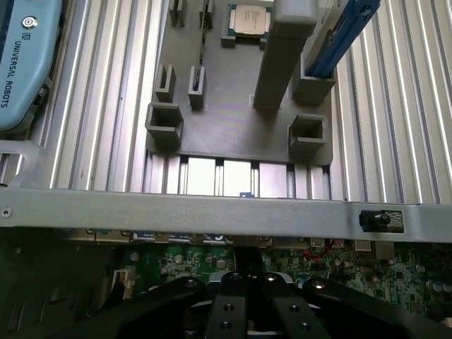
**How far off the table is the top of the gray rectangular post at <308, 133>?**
4.5 centimetres

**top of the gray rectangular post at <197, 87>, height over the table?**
3.3 centimetres

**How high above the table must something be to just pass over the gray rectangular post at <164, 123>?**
4.5 centimetres

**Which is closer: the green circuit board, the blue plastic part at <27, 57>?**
the green circuit board

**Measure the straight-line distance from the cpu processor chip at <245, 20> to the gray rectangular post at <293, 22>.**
17.1 centimetres

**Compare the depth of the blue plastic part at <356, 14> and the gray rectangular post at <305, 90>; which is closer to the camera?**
the blue plastic part

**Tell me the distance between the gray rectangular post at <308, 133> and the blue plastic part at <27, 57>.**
32.3 centimetres

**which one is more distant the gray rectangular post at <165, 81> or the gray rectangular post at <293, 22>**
the gray rectangular post at <165, 81>

